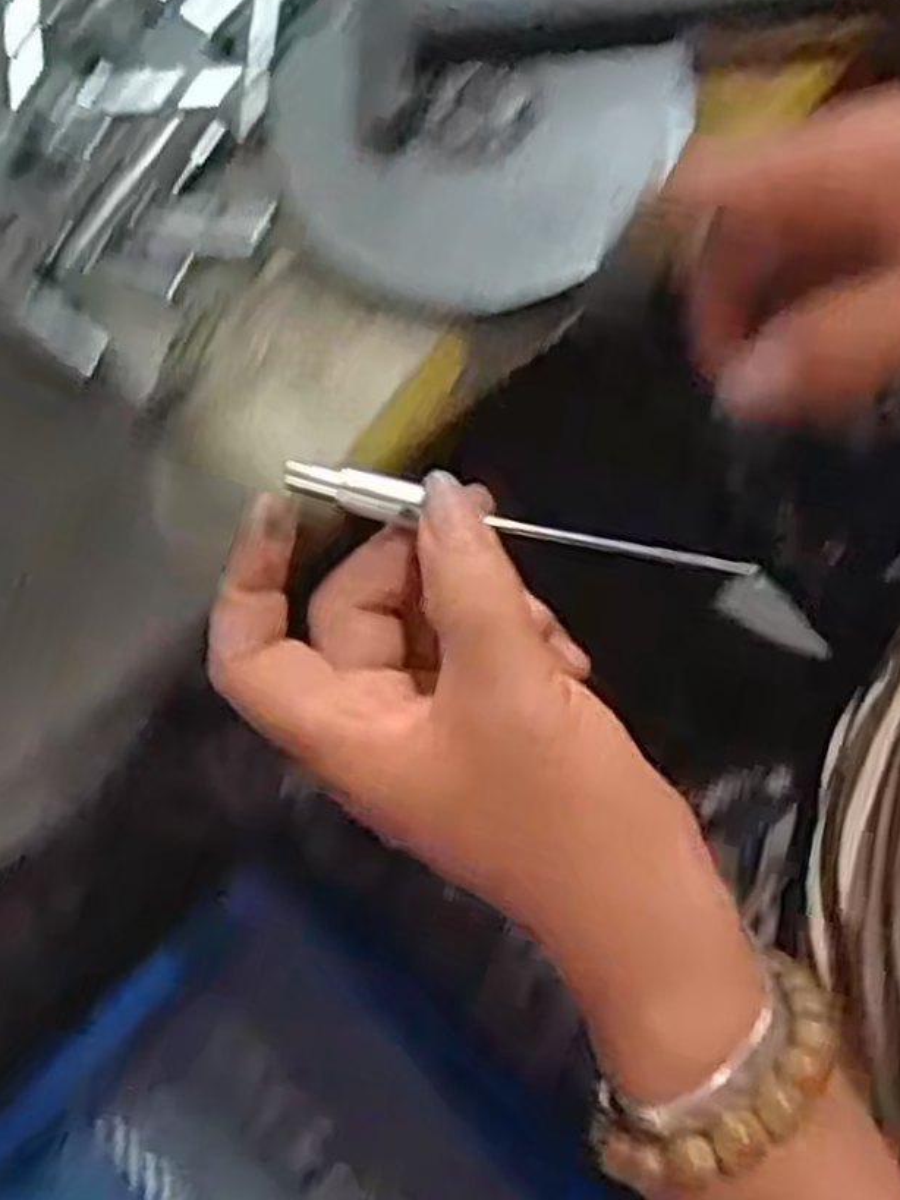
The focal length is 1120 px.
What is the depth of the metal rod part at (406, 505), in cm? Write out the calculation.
Opposite edges: (283, 468), (749, 575)
Real size ≈ 13.1 cm
Size in the image = √((749 - 283)² + (575 - 468)²) = 478 px
Distance from the camera = focal length × real size / size in the image = 1120 × 13.1 / 478 = 30.7 cm
